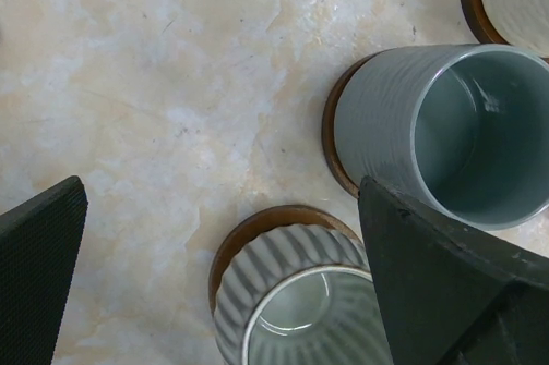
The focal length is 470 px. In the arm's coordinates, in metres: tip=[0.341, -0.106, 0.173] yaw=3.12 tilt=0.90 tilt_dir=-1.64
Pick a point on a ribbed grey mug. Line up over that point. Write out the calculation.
Ribbed grey mug: pixel (463, 128)
Where the gripper would land: (204, 166)
Error right in the picture ~ 0.169 m
Error up in the picture ~ 0.026 m
Picture right, in the arm's axes = (cos(yaw), sin(yaw)) = (cos(3.12), sin(3.12)) = (-1.000, 0.022)
Picture up, in the arm's axes = (-sin(yaw), cos(yaw)) = (-0.022, -1.000)
Move = error right * picture right + error up * picture up = 0.169 * (-1.000, 0.022) + 0.026 * (-0.022, -1.000) = (-0.170, -0.022) m
Target = tip + move = (0.341, -0.106) + (-0.170, -0.022) = (0.171, -0.128) m
Distance to move = sqrt((-0.170)**2 + (-0.022)**2) = 0.171 m
Already lined up (within 0.02 m)? 0.171 >= 0.02, so no
